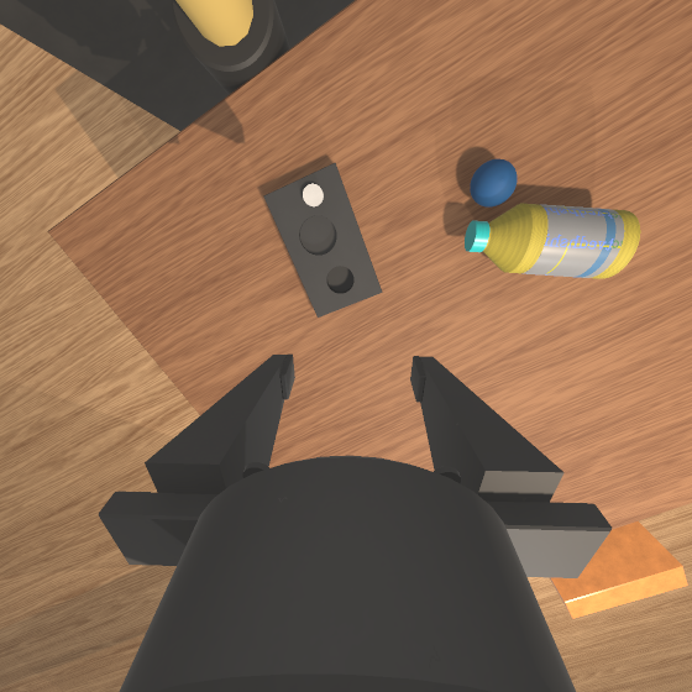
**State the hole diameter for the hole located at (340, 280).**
Approximately 3.1 centimeters.

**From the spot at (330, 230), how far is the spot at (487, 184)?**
Approximately 16.0 centimeters.

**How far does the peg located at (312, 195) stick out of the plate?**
Approximately 0.6 centimeters.

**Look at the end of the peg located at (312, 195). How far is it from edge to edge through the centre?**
Approximately 2.1 centimeters.

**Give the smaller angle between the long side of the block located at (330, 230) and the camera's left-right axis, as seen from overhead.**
Approximately 68 deg.

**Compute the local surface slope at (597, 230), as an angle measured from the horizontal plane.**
Approximately 21 deg.

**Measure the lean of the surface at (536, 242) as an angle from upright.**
Approximately 86 deg.

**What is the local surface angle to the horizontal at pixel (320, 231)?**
Approximately 0 deg.

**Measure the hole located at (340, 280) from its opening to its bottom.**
Approximately 1.4 centimeters.

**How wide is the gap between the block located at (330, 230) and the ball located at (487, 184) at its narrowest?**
Approximately 11.8 centimeters.

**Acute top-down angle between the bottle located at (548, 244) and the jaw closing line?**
Approximately 3 deg.

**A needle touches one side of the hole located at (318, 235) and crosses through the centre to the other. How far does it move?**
Approximately 4.0 centimeters.

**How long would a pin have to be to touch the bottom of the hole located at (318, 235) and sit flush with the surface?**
Approximately 0.6 centimeters.

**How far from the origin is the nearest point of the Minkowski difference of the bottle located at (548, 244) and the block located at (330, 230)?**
Approximately 9.6 centimeters.

